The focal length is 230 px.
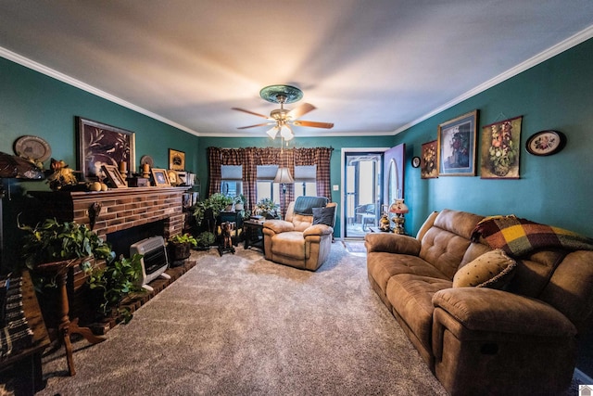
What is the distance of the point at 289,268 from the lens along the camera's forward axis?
354 centimetres

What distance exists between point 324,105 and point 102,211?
9.67 ft

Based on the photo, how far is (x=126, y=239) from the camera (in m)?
3.14

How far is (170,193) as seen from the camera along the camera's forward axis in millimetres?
3572

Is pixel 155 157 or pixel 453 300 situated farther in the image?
pixel 155 157

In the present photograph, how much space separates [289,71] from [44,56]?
7.06 feet

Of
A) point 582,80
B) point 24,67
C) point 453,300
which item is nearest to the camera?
point 453,300

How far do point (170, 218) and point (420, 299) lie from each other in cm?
347

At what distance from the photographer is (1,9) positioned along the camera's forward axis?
1447mm

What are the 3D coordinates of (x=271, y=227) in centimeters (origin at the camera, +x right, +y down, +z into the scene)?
(-42, 51, 388)

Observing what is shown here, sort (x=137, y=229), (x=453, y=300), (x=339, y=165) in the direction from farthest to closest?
(x=339, y=165)
(x=137, y=229)
(x=453, y=300)

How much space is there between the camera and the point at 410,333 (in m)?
1.89

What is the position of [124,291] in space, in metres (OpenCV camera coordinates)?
(-1.61, 0.88, 2.12)

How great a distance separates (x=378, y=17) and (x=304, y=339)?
2.50 metres

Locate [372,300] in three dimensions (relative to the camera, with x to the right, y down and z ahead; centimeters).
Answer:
(86, 117, 258)

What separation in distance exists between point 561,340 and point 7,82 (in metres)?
4.53

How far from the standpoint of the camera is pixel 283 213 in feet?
17.1

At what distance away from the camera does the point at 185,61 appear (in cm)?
205

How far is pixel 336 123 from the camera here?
4.25 m

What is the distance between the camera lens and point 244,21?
1530 mm

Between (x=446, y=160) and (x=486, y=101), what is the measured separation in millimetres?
876

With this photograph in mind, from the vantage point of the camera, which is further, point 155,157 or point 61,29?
point 155,157

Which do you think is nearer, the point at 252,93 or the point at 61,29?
the point at 61,29
